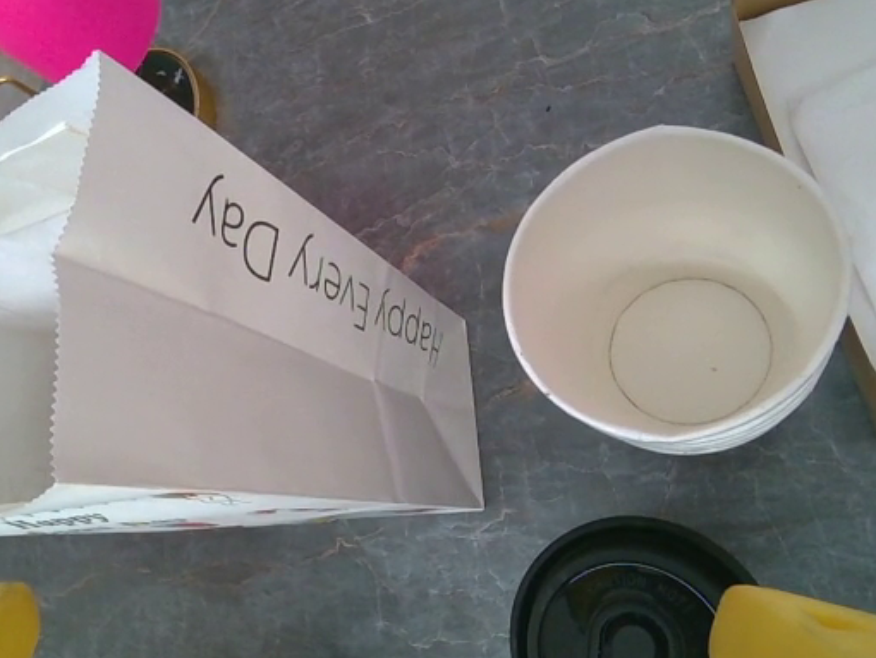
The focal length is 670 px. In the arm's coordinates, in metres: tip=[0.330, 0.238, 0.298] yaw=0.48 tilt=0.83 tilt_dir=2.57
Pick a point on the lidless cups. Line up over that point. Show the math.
Lidless cups: pixel (677, 287)
Going straight down, the gripper lands at: (601, 565)
Offset right in the image ~ 0.032 m
Offset up in the image ~ 0.109 m
Image right, in the arm's axes = (cos(yaw), sin(yaw)) = (cos(0.48), sin(0.48)) = (0.887, 0.462)
Image up, in the arm's axes = (-sin(yaw), cos(yaw)) = (-0.462, 0.887)
Move = offset right * image right + offset up * image up = 0.032 * (0.887, 0.462) + 0.109 * (-0.462, 0.887) = (-0.022, 0.111) m
New position = tip + move = (0.330, 0.238) + (-0.022, 0.111) = (0.308, 0.349) m
Length of the move = sqrt((-0.022)**2 + 0.111**2) = 0.113 m
Lined up before moving (within 0.02 m)? 0.113 >= 0.02, so no
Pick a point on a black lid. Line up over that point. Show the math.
Black lid: pixel (634, 646)
Going straight down, the gripper lands at: (601, 565)
Offset right in the image ~ 0.009 m
Offset up in the image ~ -0.025 m
Image right, in the arm's axes = (cos(yaw), sin(yaw)) = (cos(0.48), sin(0.48)) = (0.887, 0.462)
Image up, in the arm's axes = (-sin(yaw), cos(yaw)) = (-0.462, 0.887)
Move = offset right * image right + offset up * image up = 0.009 * (0.887, 0.462) + (-0.025) * (-0.462, 0.887) = (0.020, -0.018) m
New position = tip + move = (0.330, 0.238) + (0.020, -0.018) = (0.350, 0.220) m
Length of the move = sqrt(0.020**2 + (-0.018)**2) = 0.027 m
Lined up before moving (within 0.02 m)? 0.027 >= 0.02, so no
